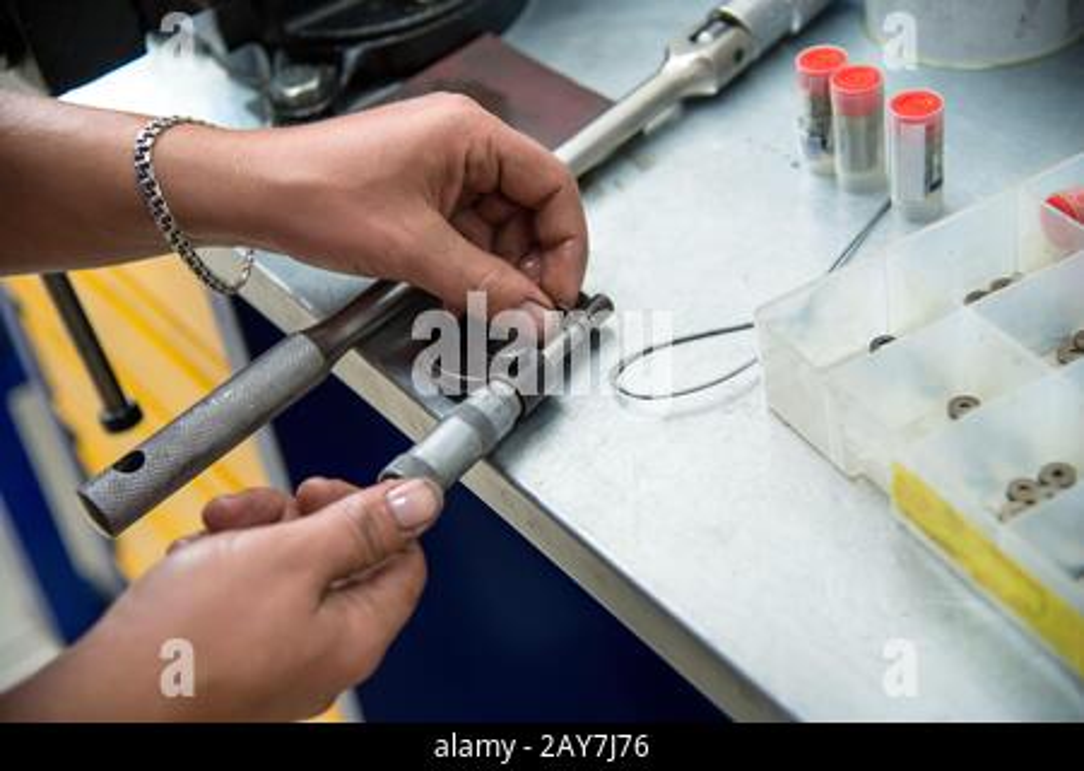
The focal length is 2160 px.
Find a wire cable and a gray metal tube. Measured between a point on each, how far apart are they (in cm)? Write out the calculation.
Wire cable: pixel (726, 331), depth ~ 107.8 cm
Gray metal tube: pixel (203, 434), depth ~ 102.9 cm
Gap across the image ~ 25.8 cm
Depth gap = 107.8 - 102.9 = 4.9 cm
Total distance = sqrt(gap across the image**2 + depth gap**2) = sqrt(25.8**2 + 4.9**2) = 26.3 cm
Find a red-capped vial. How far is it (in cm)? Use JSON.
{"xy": [916, 152], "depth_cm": 108.6}
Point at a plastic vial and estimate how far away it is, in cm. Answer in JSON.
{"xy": [858, 126], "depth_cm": 111.5}
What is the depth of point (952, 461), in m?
0.951
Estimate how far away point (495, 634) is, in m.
1.372
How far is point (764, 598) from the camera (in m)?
0.958
